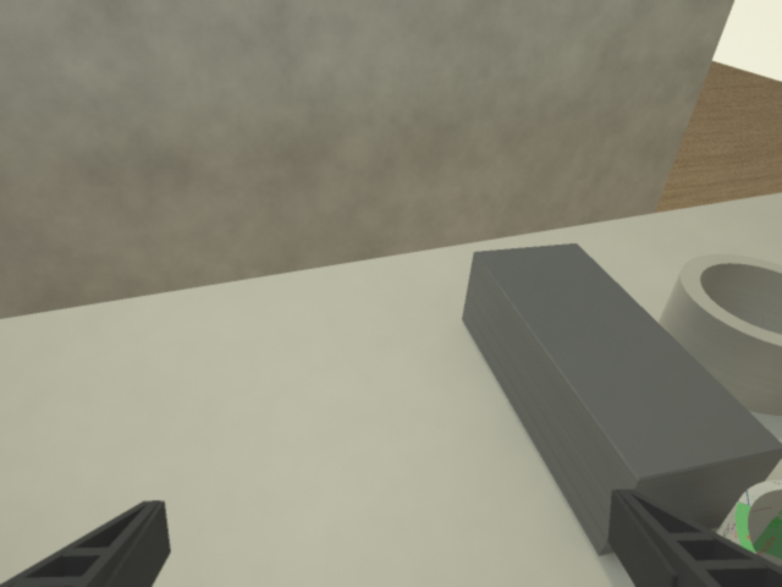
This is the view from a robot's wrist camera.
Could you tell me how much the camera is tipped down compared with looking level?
35°

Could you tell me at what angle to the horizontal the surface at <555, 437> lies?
90°

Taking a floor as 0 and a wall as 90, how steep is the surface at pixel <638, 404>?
0°

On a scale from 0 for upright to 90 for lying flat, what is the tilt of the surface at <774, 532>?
1°

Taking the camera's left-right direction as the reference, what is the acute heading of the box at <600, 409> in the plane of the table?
75°

